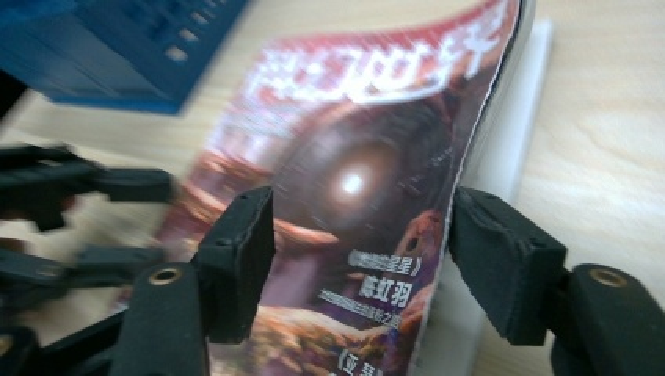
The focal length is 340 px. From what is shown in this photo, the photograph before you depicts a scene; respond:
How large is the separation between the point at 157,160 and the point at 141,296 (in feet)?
0.718

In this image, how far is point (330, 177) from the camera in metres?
0.180

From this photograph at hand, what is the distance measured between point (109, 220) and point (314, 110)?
0.169 meters

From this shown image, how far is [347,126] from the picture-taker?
7.57 inches

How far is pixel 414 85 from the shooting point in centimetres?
18.7

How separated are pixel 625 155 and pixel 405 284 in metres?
0.097

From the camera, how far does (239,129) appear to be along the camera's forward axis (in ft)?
0.758

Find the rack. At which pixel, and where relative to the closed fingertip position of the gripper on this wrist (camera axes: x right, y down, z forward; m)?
(109,47), offset (-0.159, -0.101, 0.115)

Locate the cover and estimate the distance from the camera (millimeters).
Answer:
[369,180], 169 millimeters

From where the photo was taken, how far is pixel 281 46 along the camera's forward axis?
0.847 ft

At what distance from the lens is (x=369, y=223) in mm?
156

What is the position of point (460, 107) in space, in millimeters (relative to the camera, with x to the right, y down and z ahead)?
(60, -38, 160)

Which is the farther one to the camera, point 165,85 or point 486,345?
point 165,85

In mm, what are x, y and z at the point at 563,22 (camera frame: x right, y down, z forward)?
(115, -82, 167)

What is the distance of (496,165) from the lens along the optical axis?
0.485 feet

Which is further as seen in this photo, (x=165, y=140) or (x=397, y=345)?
(x=165, y=140)

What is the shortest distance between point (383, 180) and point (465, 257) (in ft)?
0.262

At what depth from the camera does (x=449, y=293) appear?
0.132 metres

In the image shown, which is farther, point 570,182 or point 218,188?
point 218,188

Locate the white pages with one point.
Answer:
(510, 141)
